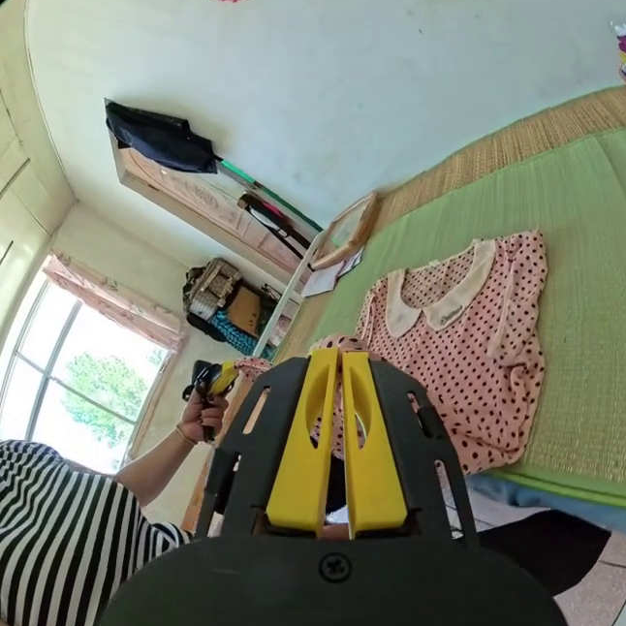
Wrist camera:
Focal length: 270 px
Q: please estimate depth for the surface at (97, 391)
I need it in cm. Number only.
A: 254.6
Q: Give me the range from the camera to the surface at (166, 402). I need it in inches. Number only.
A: 111.7
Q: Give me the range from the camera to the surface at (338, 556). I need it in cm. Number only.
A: 4.0
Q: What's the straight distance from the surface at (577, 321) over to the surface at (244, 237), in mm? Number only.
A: 2364
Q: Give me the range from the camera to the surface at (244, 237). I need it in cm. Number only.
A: 233.1
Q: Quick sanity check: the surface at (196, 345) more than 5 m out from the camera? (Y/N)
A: N.
